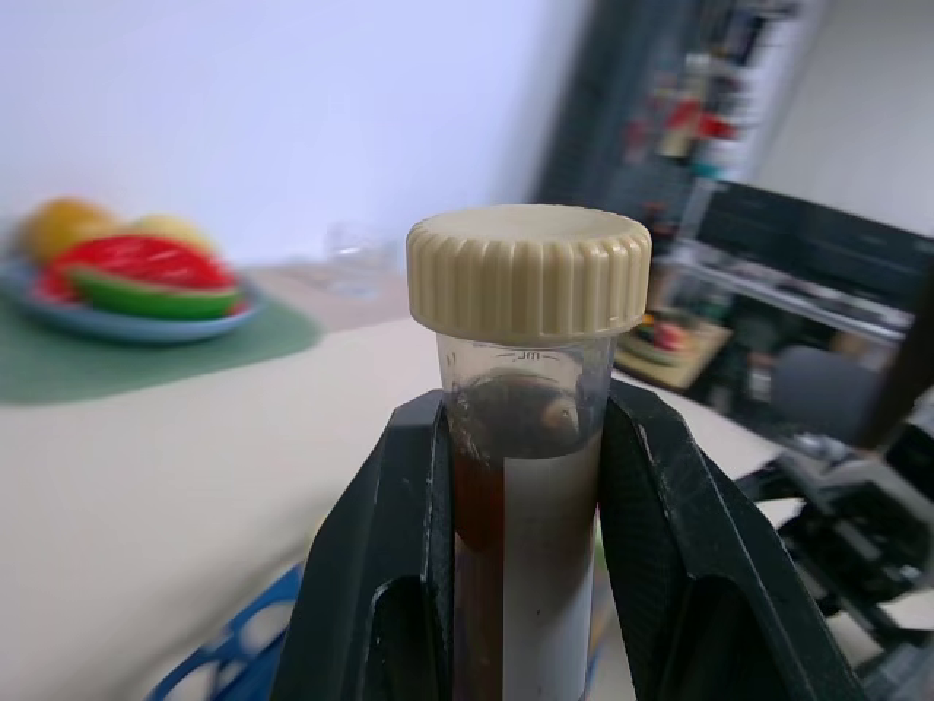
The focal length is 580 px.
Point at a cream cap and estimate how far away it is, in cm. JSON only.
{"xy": [511, 273], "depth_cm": 6.7}
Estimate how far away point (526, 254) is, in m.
0.067
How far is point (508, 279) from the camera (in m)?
0.067
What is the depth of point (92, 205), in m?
0.554
